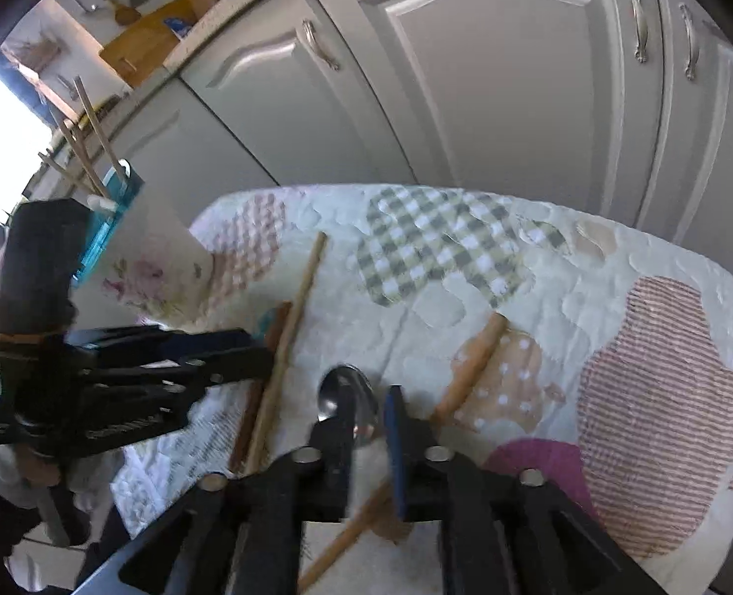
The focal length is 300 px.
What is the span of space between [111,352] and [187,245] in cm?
13.9

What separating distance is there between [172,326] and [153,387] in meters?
0.185

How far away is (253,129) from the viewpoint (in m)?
0.631

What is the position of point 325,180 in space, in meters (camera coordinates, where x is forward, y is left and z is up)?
(0.741, 0.105, 0.304)

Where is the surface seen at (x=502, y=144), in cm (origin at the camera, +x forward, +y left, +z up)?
(40.9, -21.6, 24.8)

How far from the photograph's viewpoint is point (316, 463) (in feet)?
0.243

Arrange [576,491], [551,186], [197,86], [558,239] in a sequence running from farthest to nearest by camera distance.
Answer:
1. [197,86]
2. [551,186]
3. [558,239]
4. [576,491]

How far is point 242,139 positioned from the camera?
690 millimetres

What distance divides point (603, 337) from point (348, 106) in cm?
53.7

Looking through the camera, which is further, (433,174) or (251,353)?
(433,174)

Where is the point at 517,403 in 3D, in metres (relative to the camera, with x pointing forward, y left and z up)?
(0.113, -0.065, -0.045)

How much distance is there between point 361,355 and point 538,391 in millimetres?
90

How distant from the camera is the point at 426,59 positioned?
0.328m

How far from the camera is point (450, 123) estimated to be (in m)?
0.422

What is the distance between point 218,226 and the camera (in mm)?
314

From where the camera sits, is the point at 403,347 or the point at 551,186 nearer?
the point at 403,347

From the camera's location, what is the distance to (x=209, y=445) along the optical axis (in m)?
0.172

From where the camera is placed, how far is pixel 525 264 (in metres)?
0.139

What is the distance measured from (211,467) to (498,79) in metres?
0.520

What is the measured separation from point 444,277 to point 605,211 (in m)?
0.464

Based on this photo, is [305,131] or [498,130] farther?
[305,131]

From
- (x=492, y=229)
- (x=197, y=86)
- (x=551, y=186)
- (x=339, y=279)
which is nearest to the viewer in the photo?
(x=492, y=229)

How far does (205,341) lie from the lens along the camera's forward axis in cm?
17.1
